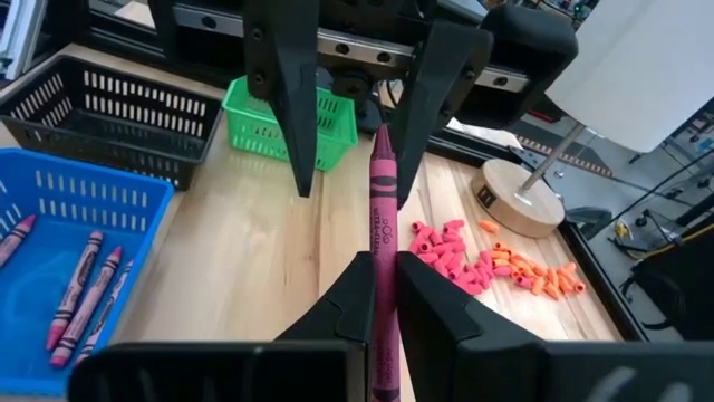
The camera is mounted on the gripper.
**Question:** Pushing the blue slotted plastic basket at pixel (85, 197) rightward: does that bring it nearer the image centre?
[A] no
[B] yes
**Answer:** [B]

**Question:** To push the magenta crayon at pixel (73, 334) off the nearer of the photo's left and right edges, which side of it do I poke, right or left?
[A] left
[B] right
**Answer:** [B]

